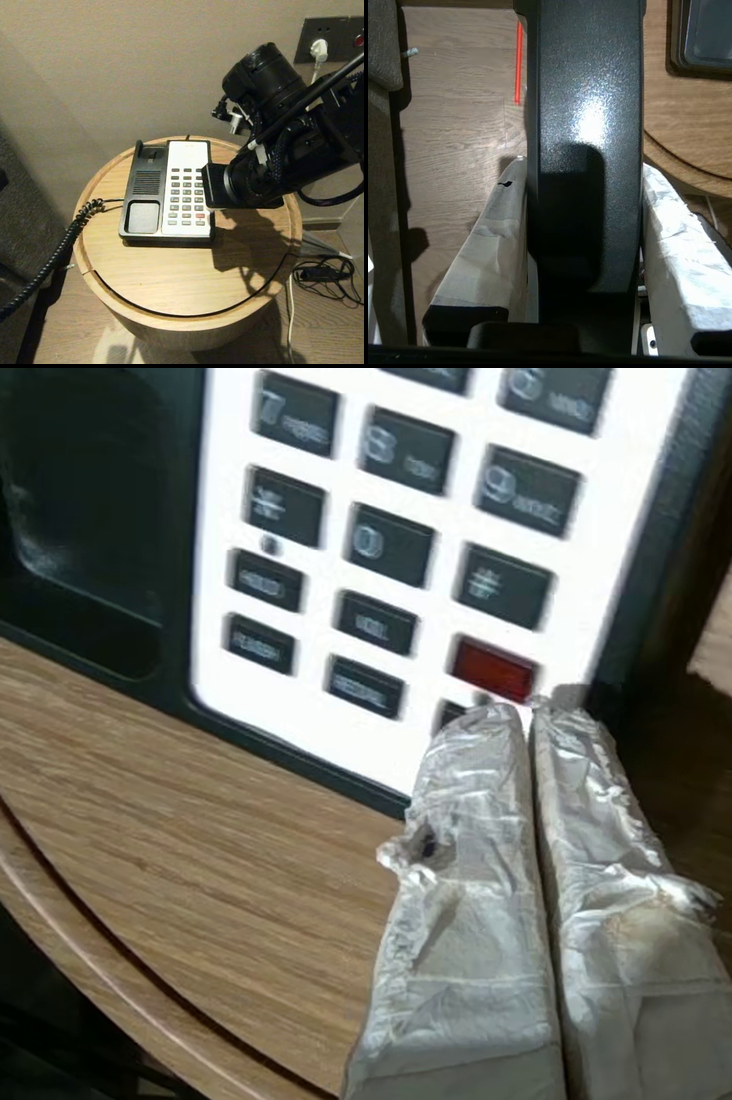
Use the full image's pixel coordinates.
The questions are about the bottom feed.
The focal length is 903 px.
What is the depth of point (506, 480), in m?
0.128
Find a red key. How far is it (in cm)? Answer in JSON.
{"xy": [496, 669], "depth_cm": 14.1}
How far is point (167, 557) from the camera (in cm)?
15.8
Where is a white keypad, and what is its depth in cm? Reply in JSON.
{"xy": [385, 493], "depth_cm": 13.7}
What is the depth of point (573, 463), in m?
0.124
